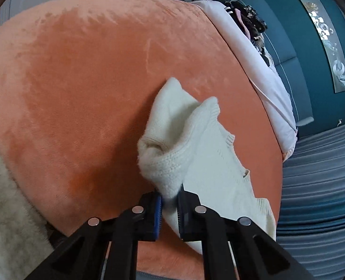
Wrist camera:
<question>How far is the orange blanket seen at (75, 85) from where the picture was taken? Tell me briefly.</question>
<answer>Measured from the camera, the orange blanket seen at (75, 85) is 14.3 cm away.</answer>
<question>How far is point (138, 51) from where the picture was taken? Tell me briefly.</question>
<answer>Measured from the camera, point (138, 51) is 22.7 cm away.</answer>
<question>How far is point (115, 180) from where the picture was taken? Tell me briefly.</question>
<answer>Measured from the camera, point (115, 180) is 16.1 cm away.</answer>
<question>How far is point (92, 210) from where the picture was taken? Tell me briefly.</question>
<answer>Measured from the camera, point (92, 210) is 13.1 cm away.</answer>
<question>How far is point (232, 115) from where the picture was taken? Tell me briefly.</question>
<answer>Measured from the camera, point (232, 115) is 44.8 cm away.</answer>
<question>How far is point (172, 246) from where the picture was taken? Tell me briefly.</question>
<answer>Measured from the camera, point (172, 246) is 19.5 cm away.</answer>
